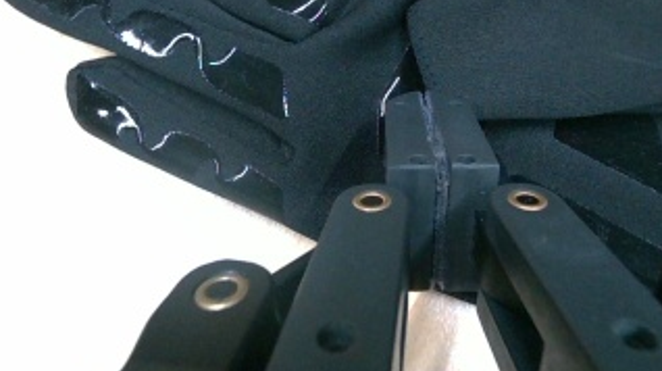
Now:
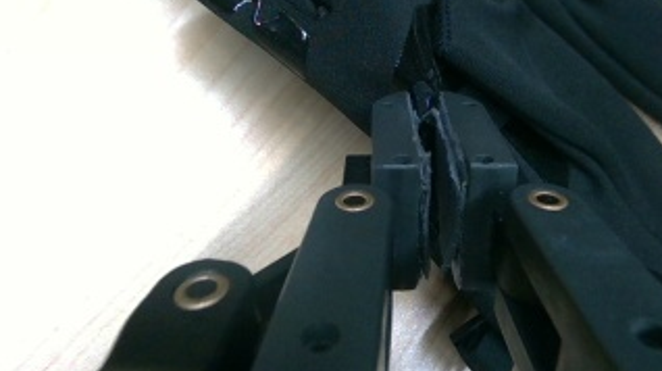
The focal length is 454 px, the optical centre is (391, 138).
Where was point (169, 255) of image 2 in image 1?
hidden
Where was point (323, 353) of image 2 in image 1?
on the gripper
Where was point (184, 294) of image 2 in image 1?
on the gripper
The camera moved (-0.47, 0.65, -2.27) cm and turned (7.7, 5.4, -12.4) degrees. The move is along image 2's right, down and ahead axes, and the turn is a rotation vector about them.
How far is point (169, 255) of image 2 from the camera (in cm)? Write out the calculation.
Match in image 1: hidden, so can't triangulate
Depth by eye ≈ 11.7 cm
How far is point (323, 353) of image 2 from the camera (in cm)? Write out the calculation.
Match in image 1: it moves with the camera, so can't triangulate
Depth by eye ≈ 4.8 cm
